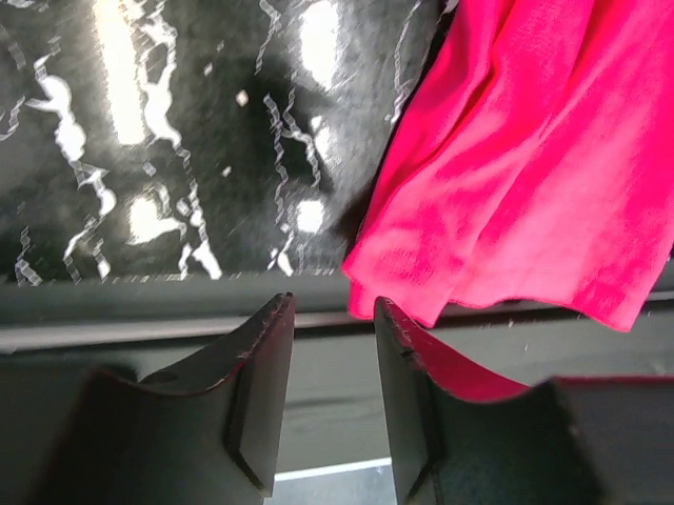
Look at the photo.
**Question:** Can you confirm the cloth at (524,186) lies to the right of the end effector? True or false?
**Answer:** True

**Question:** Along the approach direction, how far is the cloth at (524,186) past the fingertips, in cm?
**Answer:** 6.7 centimeters

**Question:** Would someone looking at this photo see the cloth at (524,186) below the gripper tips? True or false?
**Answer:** False

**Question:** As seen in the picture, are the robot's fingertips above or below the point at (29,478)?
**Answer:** Above

